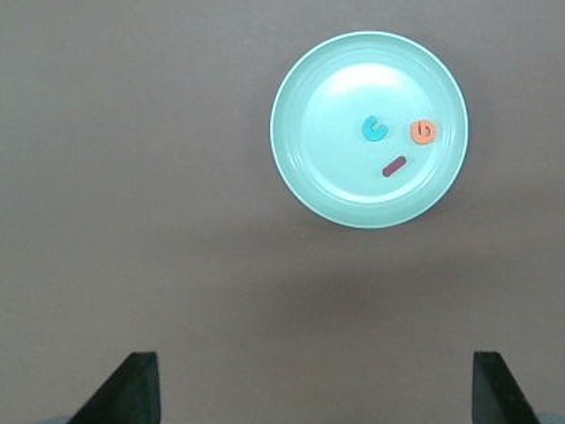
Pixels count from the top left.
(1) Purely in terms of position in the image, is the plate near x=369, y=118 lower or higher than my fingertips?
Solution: higher
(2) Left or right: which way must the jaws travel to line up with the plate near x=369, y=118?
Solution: right
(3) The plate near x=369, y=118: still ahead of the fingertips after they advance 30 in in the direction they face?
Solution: nope
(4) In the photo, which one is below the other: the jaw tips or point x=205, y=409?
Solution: point x=205, y=409
